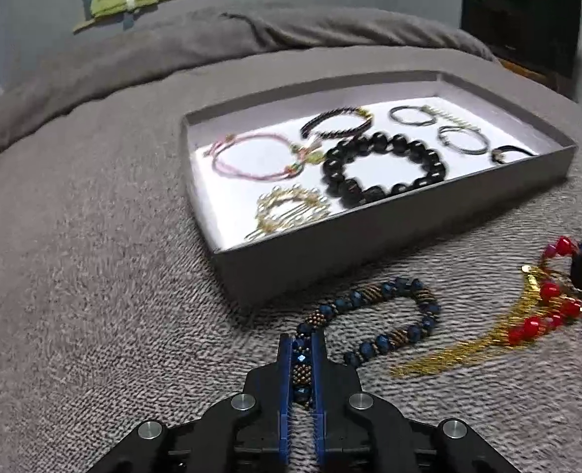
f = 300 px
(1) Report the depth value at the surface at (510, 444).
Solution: Approximately 64 millimetres.
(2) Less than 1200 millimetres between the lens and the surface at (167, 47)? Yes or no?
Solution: Yes.
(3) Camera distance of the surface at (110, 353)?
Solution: Approximately 113 millimetres.
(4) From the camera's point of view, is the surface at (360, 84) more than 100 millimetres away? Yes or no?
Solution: Yes.
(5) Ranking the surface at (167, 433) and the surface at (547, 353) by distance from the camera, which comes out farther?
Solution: The surface at (547, 353).
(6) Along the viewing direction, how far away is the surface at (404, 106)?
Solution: Approximately 279 millimetres.
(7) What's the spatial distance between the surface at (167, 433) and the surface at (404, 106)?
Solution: Approximately 323 millimetres.
